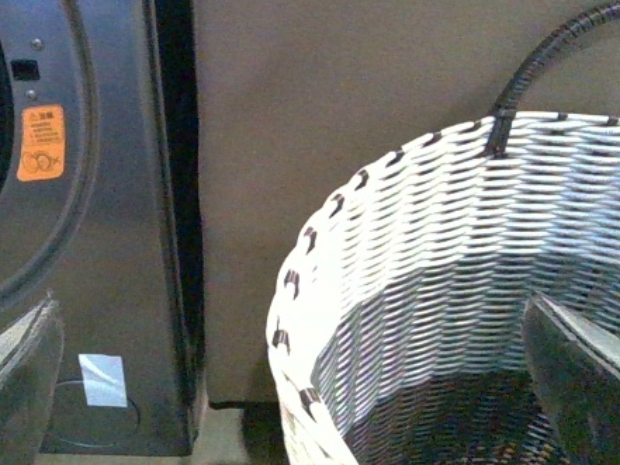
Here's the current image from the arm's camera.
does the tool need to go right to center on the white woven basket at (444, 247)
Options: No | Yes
Yes
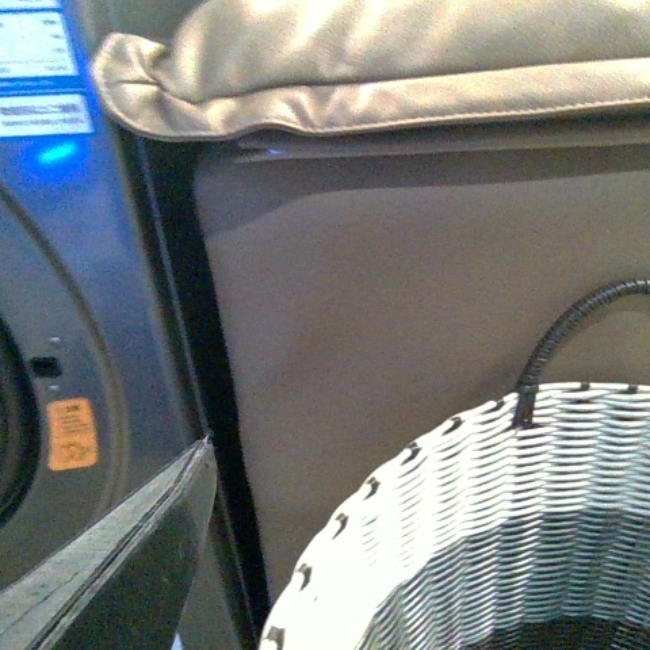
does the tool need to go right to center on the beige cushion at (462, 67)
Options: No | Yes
Yes
